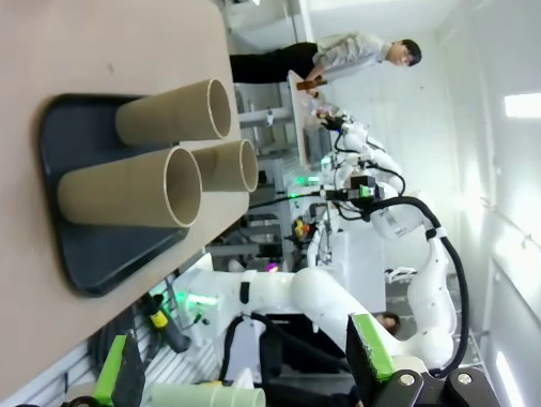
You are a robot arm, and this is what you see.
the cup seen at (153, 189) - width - 7 centimeters
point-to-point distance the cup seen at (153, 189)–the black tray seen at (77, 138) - 18 centimeters
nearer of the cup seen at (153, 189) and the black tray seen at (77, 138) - the cup
